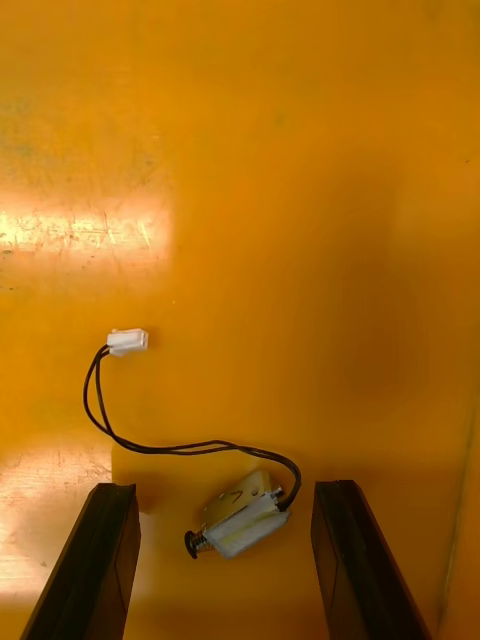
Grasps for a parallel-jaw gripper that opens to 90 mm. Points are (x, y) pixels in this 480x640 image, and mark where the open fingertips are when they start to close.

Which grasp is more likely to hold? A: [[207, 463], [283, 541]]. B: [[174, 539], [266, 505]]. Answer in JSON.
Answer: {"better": "A", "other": "finger_hits_object"}

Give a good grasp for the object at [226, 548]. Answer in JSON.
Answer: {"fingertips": [[206, 460], [280, 547]]}

